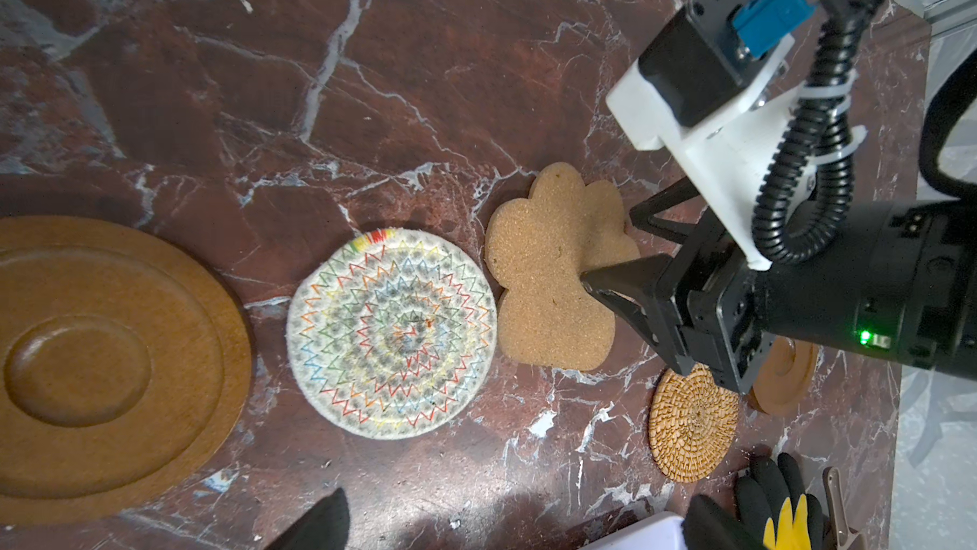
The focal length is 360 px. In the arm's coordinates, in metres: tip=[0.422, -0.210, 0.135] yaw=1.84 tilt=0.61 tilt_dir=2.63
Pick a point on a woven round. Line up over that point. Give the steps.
Woven round: at (392, 334)
Spot straight below the gripper: (416, 398)
Offset right in the image ≈ -0.013 m
Offset up in the image ≈ 0.034 m
Image right, in the arm's axes = (cos(yaw), sin(yaw)) = (cos(1.84), sin(1.84)) = (-0.266, 0.964)
Image up, in the arm's axes = (-sin(yaw), cos(yaw)) = (-0.964, -0.266)
Move = offset right × image right + offset up × image up = -0.013 × (-0.266, 0.964) + 0.034 × (-0.964, -0.266) = (-0.029, -0.022) m
Goal = tip + move = (0.422, -0.210) + (-0.029, -0.022) = (0.393, -0.232) m
Length of the move = √((-0.029)² + (-0.022)²) = 0.036 m
Lined up before moving (within 0.02 m)? 0.036 ≥ 0.02, so no
